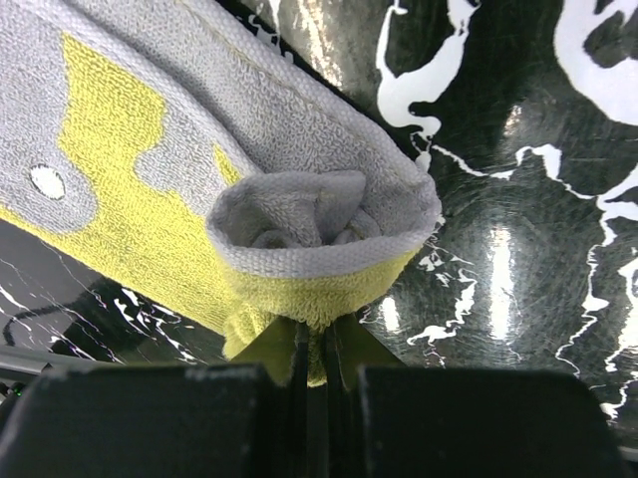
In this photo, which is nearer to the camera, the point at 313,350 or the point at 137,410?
the point at 137,410

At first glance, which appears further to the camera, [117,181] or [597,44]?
[117,181]

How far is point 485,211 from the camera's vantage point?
11.3 cm

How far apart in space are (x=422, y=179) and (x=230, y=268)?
56 mm

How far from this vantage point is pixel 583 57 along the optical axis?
81 millimetres

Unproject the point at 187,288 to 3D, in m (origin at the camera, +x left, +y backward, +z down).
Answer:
(0.059, -0.169, 0.020)

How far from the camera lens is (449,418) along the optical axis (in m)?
0.031

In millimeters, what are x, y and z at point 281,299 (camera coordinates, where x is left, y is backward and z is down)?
(11, -100, 14)

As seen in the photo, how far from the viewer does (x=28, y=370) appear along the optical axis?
37.8 centimetres

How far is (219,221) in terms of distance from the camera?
0.101 m

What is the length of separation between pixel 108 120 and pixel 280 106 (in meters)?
0.060

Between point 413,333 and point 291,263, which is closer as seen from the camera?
point 291,263

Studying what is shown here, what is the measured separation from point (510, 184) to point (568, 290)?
46 millimetres

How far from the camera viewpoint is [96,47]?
106mm

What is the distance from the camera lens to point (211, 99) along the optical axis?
0.109 m

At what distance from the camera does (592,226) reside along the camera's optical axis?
4.21 inches

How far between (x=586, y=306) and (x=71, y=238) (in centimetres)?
19.5

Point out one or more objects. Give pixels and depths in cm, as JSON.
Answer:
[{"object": "yellow towel", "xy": [131, 209], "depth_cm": 14.8}]
